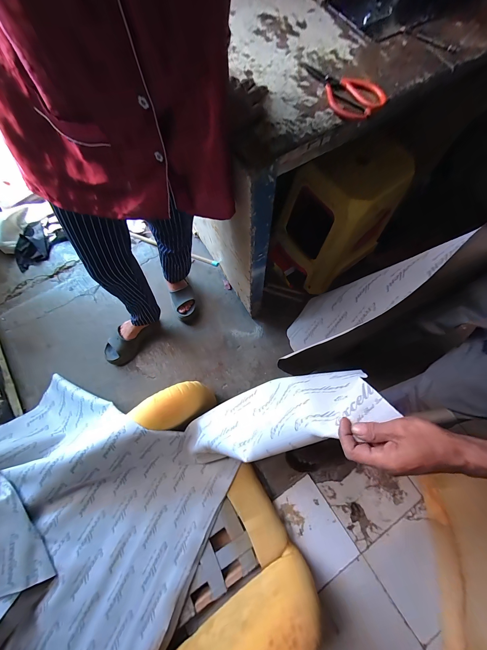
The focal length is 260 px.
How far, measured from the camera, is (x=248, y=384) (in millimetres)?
1032

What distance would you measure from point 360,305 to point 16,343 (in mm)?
1300

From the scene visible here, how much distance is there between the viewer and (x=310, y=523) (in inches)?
35.06

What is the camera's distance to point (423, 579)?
83.4cm

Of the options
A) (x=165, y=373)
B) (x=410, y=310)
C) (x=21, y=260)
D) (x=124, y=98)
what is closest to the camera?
(x=124, y=98)

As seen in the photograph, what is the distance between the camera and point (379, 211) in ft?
2.631

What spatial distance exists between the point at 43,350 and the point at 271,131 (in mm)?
1151

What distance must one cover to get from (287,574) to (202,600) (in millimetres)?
275

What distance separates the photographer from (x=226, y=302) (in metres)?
1.132

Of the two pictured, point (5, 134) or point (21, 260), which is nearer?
point (5, 134)

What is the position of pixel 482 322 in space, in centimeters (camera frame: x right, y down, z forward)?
(47.4, -0.5, 51.2)

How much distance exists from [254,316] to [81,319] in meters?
0.741

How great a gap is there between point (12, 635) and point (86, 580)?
0.169 metres

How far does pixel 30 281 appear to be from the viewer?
125.8cm

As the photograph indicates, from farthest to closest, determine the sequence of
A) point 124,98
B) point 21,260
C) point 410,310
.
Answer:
point 21,260, point 410,310, point 124,98

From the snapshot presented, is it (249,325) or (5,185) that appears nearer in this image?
(249,325)

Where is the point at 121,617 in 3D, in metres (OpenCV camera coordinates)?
(-0.338, 0.808, 0.712)

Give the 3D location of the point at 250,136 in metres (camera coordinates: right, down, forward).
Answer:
(0.011, -0.330, 0.451)

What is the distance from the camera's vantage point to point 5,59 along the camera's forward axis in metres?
0.331

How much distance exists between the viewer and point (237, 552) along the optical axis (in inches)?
32.21

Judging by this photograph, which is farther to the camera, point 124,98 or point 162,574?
point 162,574

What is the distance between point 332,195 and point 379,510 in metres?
1.101

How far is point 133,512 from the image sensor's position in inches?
31.92
